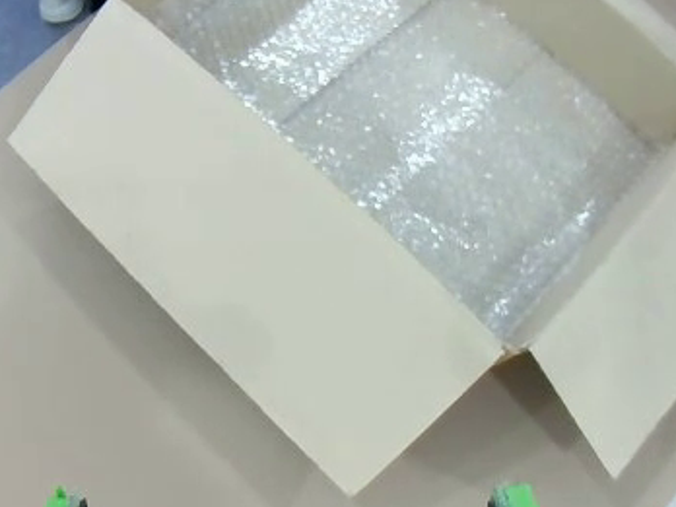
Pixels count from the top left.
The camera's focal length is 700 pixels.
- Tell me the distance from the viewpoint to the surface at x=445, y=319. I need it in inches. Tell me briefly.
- 15.3 inches, roughly.
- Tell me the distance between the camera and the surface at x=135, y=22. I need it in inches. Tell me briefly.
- Depth: 17.1 inches.
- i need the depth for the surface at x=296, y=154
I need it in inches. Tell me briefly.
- Approximately 16.0 inches.
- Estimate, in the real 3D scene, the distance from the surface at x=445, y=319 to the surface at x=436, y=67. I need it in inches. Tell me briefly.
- ~9.6 inches
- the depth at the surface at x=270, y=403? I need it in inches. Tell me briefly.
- 16.0 inches, roughly.
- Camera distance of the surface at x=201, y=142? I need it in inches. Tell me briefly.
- Roughly 16.5 inches from the viewpoint.
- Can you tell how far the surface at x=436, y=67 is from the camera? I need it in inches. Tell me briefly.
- Somewhere near 21.5 inches.
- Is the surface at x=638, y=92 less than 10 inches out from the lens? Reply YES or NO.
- NO
